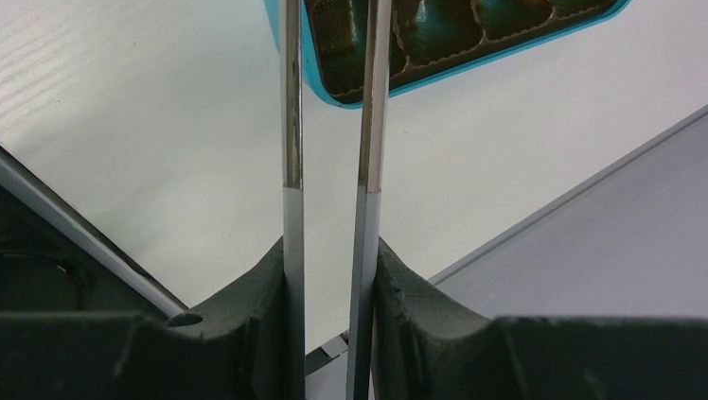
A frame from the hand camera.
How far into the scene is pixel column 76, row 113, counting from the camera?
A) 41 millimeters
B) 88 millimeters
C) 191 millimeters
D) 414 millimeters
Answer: C
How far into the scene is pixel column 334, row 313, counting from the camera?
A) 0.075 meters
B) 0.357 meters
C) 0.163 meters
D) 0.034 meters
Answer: B
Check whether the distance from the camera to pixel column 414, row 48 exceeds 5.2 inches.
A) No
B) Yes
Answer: B
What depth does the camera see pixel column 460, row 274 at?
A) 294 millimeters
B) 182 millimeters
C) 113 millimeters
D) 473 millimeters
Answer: D
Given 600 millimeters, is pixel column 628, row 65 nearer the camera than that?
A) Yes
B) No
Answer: A
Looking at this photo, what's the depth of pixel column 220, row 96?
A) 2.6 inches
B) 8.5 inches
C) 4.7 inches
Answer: B
